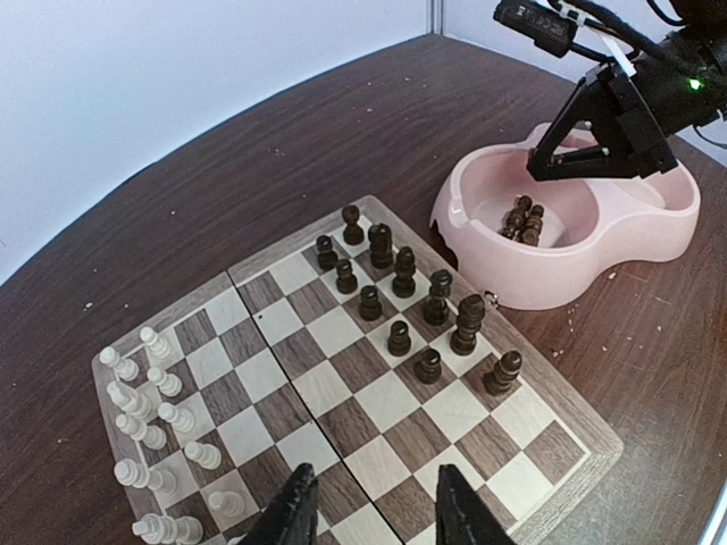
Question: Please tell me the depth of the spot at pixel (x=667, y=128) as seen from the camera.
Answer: roughly 7 inches

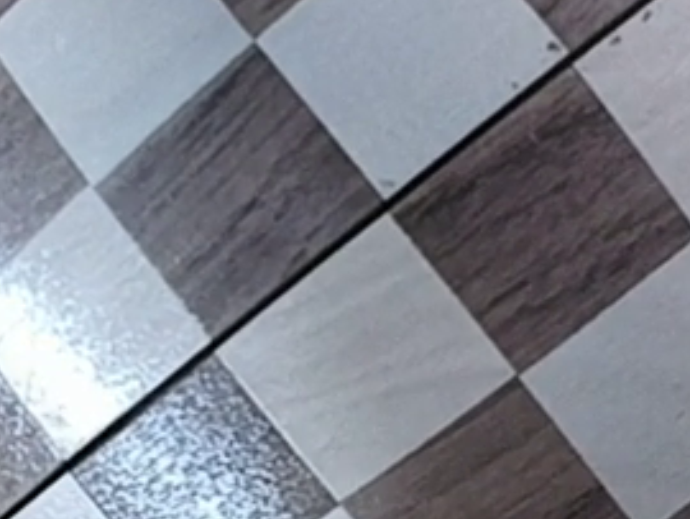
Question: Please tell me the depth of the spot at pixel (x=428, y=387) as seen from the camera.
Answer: roughly 5 inches

